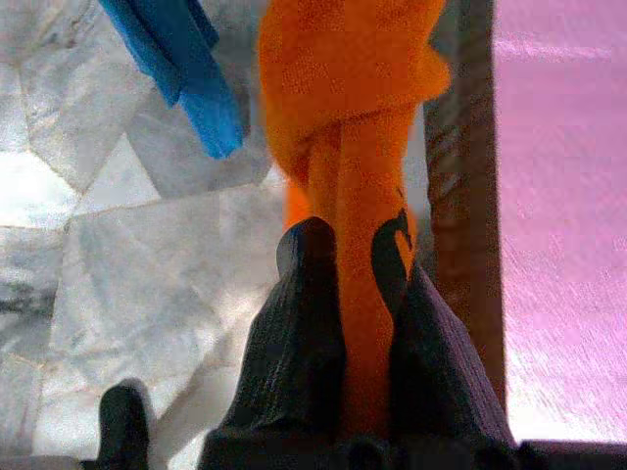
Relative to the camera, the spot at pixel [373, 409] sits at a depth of 0.059 m.
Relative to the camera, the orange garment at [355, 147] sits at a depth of 0.069 m.
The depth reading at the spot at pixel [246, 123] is 0.715 m.
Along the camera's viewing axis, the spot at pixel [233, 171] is 0.689 m out.
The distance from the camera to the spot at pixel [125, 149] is 0.716 m.
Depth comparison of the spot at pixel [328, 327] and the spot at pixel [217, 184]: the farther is the spot at pixel [217, 184].
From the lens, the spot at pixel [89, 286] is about 0.656 m away.
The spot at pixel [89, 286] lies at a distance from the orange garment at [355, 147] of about 0.705 m.
